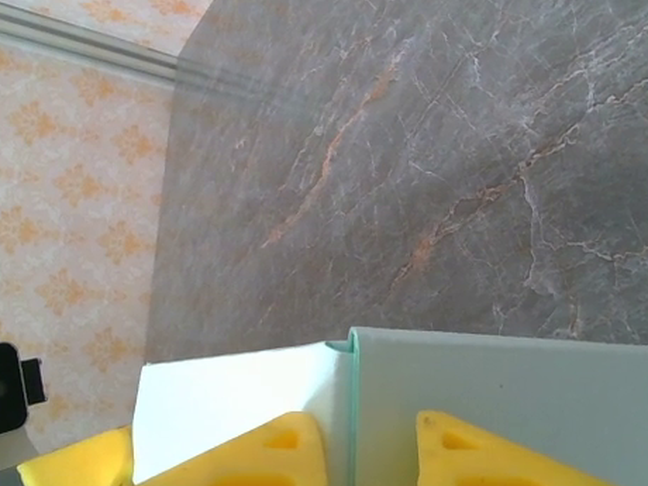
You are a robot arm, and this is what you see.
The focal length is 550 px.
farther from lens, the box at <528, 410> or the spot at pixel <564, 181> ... the spot at pixel <564, 181>
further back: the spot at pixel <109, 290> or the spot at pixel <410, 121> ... the spot at pixel <109, 290>
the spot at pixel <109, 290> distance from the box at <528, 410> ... 73.8 cm
